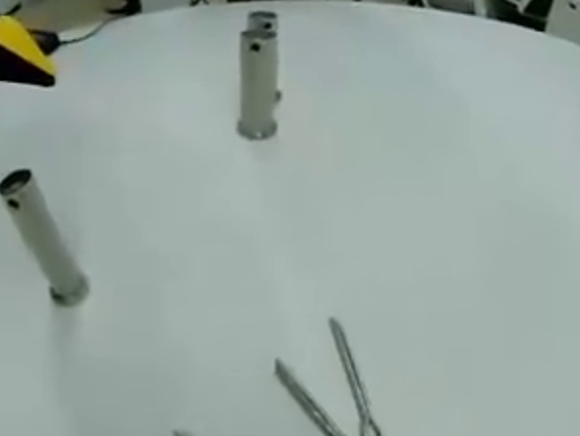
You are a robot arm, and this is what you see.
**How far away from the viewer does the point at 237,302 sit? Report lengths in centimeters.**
about 16.5 centimeters

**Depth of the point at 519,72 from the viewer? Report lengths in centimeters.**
about 43.1 centimeters

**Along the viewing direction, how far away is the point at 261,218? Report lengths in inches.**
about 8.0 inches

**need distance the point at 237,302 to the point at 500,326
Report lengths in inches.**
about 4.6 inches

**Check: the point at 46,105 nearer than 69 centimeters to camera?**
yes

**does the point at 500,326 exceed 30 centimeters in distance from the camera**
no

